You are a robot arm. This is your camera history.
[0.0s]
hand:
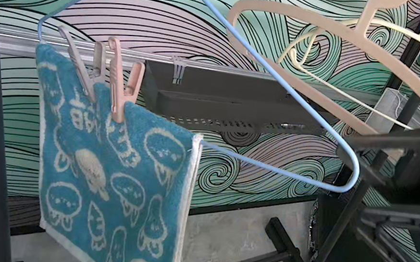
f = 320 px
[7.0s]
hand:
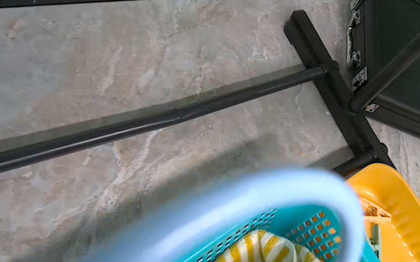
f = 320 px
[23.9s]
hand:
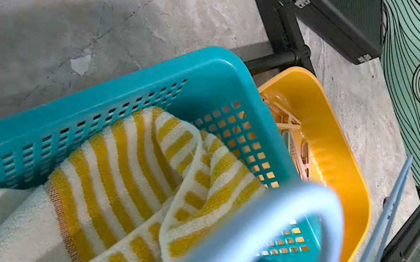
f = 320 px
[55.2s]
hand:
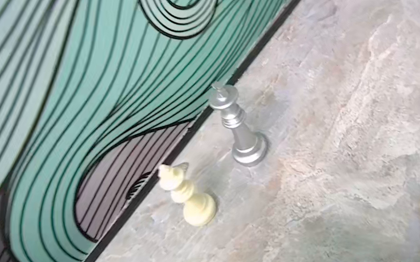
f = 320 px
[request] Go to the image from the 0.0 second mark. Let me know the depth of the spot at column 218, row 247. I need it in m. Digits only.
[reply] 0.827
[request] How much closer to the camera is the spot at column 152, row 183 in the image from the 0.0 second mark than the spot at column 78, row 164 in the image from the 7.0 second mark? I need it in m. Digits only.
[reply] 0.081
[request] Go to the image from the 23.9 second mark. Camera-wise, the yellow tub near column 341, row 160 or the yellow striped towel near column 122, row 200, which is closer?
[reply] yellow striped towel
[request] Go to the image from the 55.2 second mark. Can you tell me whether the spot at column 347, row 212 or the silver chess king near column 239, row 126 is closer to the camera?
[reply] spot at column 347, row 212
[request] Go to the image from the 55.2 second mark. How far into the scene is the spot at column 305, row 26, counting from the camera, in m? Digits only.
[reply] 0.373
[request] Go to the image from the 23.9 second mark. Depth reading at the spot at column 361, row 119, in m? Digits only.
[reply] 0.565
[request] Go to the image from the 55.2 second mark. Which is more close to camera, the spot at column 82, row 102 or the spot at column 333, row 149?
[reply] spot at column 333, row 149
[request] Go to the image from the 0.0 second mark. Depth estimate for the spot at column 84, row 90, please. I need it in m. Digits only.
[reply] 0.384
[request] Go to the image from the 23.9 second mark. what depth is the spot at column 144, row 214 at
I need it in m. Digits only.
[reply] 0.278
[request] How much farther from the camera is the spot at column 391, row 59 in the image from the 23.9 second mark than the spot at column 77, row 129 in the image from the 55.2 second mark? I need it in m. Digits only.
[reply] 0.349
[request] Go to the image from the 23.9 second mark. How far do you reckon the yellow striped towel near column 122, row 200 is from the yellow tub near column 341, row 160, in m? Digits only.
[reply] 0.303
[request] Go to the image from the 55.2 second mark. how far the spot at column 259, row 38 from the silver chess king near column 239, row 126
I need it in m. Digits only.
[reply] 0.245
